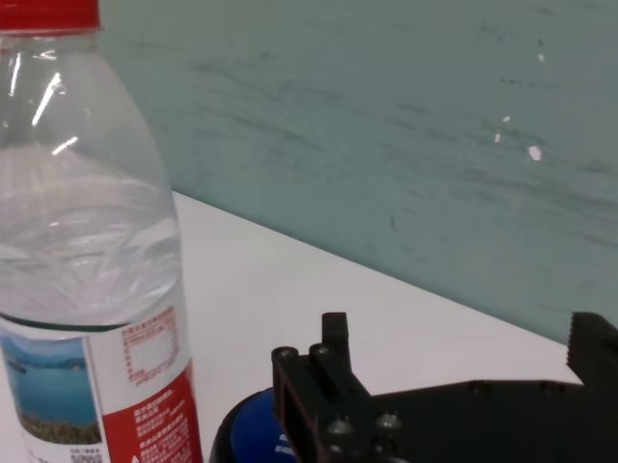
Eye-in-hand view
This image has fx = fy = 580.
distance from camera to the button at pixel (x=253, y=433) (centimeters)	26
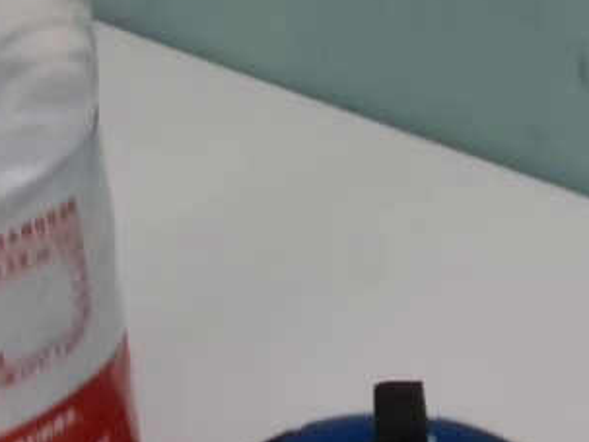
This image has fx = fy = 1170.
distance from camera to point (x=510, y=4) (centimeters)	43
